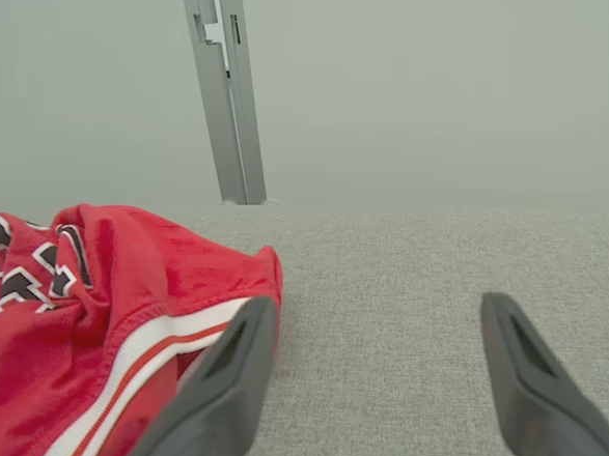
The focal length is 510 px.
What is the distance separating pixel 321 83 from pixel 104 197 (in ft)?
1.32

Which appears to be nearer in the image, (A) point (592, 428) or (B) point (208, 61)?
(A) point (592, 428)

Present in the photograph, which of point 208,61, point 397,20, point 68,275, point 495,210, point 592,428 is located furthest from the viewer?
point 208,61

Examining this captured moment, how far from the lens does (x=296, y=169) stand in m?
0.78

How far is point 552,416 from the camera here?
7.0 centimetres

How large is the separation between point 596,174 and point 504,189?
129 millimetres

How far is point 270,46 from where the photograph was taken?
2.313ft

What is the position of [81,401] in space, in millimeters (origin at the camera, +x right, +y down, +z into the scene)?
(-83, 65, 193)

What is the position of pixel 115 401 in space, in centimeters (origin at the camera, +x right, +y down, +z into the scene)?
(-6.8, 6.3, 18.7)

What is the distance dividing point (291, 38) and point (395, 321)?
507 mm

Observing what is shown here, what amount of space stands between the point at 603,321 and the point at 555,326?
0.03 meters

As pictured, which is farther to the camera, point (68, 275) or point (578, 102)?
point (578, 102)

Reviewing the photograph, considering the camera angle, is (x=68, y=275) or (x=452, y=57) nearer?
(x=68, y=275)

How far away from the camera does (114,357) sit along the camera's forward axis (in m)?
0.20

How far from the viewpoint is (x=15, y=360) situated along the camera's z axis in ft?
0.63

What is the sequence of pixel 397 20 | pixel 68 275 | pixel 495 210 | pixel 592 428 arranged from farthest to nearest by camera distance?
pixel 397 20, pixel 495 210, pixel 68 275, pixel 592 428

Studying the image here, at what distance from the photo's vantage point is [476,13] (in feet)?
2.10

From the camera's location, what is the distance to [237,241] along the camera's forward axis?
405 millimetres

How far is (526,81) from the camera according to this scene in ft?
2.17

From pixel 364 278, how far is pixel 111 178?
619mm

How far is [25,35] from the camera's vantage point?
2.510 feet

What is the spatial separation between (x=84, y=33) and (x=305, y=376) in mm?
668

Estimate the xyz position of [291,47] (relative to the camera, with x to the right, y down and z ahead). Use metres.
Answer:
(-0.017, -0.238, 0.701)
